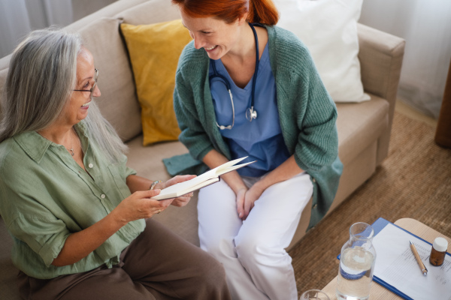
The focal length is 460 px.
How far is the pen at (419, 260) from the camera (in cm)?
133.0
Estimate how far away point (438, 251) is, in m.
1.305
